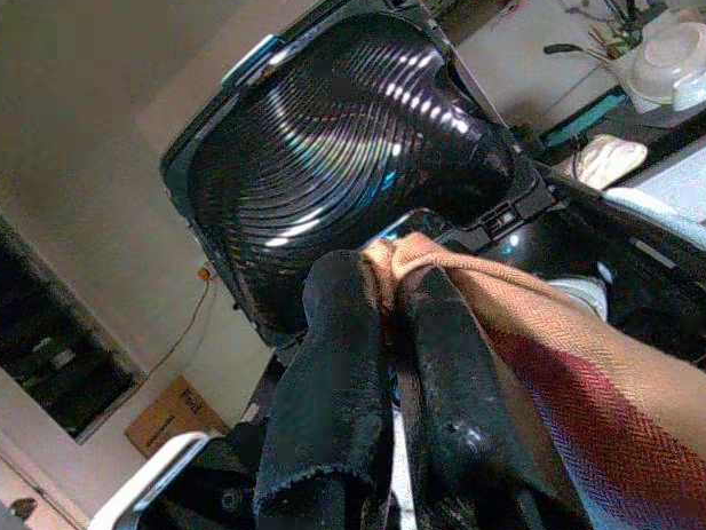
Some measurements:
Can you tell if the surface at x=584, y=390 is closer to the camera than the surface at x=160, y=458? Yes.
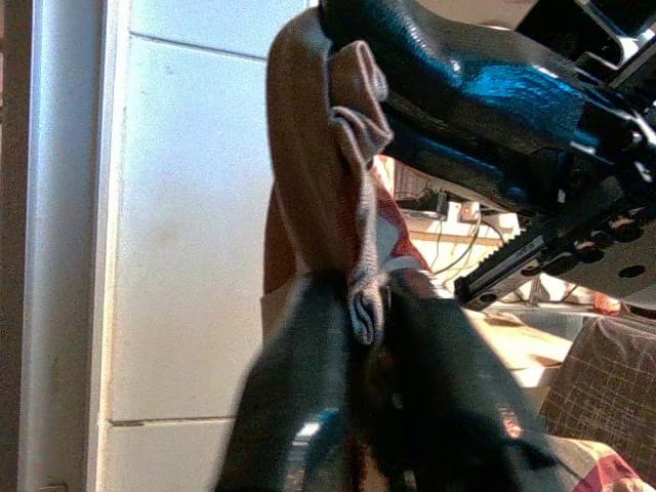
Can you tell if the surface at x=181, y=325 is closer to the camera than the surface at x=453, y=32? No.
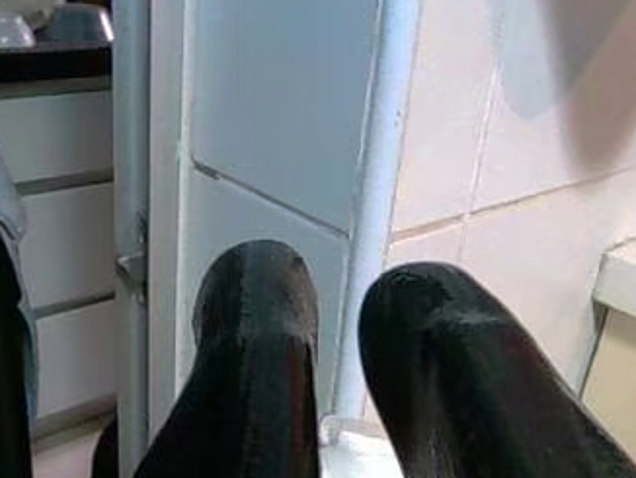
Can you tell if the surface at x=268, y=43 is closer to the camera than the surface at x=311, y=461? No.
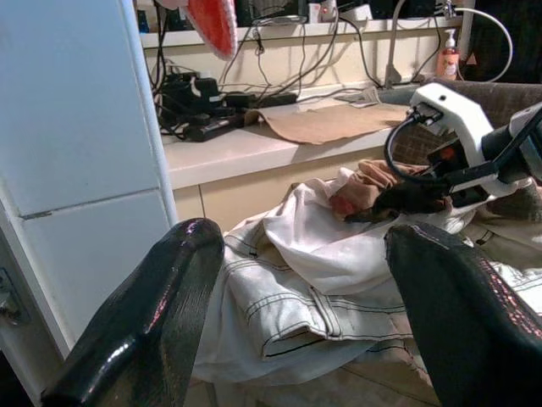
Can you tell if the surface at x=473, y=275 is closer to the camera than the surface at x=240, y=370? Yes.
